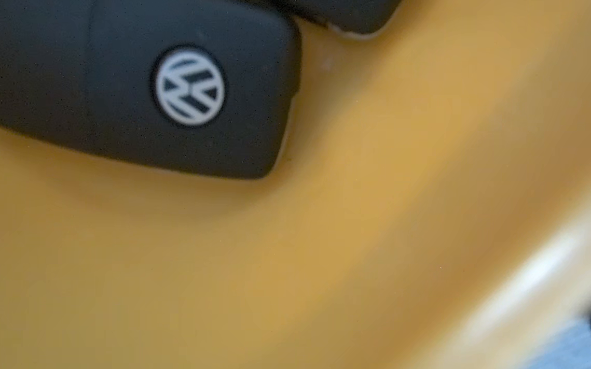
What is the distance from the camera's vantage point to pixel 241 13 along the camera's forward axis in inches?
2.42

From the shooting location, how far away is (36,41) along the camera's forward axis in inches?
2.43

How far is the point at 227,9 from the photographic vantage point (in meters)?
0.061

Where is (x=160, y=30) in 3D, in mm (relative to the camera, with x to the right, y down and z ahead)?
(-24, -26, 61)

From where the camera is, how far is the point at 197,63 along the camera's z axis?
0.063 meters

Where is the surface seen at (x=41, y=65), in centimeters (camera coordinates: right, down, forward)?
(-4.6, -2.0, 6.3)

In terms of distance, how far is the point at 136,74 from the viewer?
0.206 feet

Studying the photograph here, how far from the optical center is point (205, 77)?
0.209 feet

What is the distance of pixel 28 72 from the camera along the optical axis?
2.49 inches

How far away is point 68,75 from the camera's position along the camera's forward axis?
63 mm

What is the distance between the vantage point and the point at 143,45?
0.202 ft
